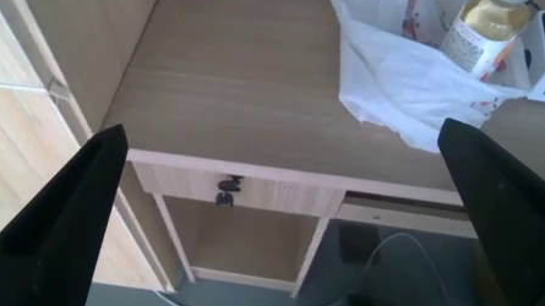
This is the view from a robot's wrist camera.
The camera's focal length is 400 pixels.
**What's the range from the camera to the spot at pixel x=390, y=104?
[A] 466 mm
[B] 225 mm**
A

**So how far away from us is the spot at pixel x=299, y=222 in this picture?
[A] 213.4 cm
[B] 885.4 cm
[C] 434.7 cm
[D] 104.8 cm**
D

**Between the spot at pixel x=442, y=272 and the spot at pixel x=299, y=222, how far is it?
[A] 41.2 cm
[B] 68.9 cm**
A

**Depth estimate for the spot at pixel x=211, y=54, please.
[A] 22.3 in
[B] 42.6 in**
A

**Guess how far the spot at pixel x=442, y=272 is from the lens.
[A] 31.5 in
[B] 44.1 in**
B

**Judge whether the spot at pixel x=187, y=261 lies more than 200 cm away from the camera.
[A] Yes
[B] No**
B

